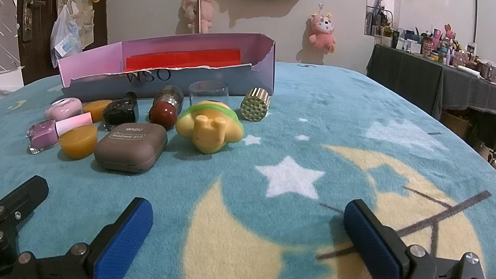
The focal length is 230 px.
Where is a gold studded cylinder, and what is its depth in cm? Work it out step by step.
Location: (255, 104)
Edge pixels: (242, 101), (268, 107)
Span in the image = √((268 - 242)² + (107 - 101)²) = 27 px
Physical span ≈ 2.5 cm
Depth = focal length · physical span / span in the image = 230 · 2.5 / 27 = 21.3 cm
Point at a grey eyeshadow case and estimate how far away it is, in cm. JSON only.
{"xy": [131, 146], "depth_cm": 13.8}
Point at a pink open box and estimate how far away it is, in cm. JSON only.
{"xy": [169, 70], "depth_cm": 25.1}
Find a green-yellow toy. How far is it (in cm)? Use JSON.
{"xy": [209, 124], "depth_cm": 14.8}
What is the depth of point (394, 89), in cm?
113.8
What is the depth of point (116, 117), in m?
0.191
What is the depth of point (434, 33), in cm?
114.5
